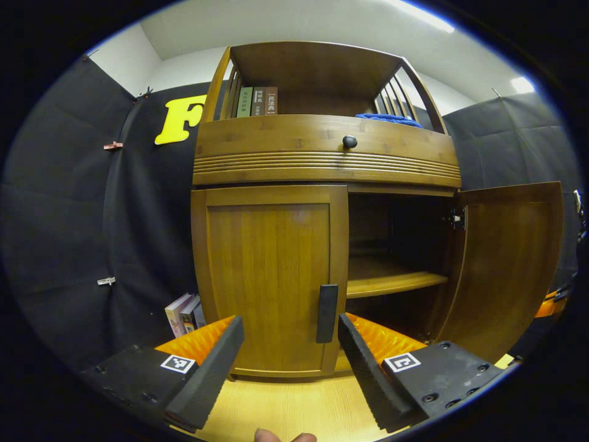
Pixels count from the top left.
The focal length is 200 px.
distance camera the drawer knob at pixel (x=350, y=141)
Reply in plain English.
It's 30.6 cm away.
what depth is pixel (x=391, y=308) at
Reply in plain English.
It's 62.3 cm away.
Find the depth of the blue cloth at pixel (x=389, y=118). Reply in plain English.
Maybe 40.4 cm.
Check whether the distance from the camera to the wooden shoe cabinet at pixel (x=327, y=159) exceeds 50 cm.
nope
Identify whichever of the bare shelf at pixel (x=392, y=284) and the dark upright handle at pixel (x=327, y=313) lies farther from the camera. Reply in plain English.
The bare shelf is further away.
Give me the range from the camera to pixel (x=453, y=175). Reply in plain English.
Its depth is about 31.7 cm.
